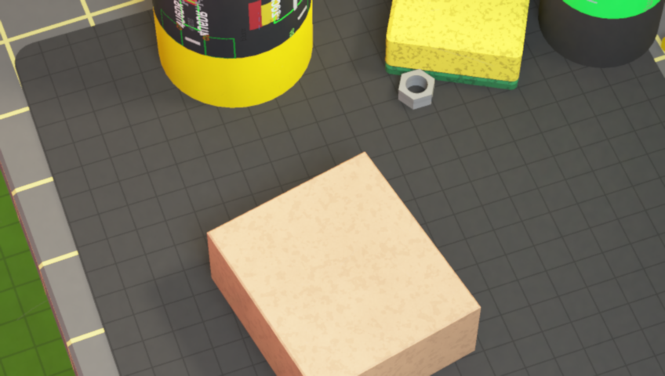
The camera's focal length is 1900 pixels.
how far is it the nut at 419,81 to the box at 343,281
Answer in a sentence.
distance from the nut at 419,81 to the box at 343,281 is roughly 0.143 meters
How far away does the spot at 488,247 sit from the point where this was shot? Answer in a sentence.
From the viewpoint of this photo, the spot at 488,247 is 0.876 meters away.
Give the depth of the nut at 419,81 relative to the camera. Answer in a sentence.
The distance from the camera to the nut at 419,81 comes out to 0.922 meters.
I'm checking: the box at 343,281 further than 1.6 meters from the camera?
No
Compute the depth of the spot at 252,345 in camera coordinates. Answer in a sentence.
Looking through the camera, the spot at 252,345 is about 0.849 meters away.
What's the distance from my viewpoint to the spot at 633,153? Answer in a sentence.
The distance from the camera to the spot at 633,153 is 0.904 meters.
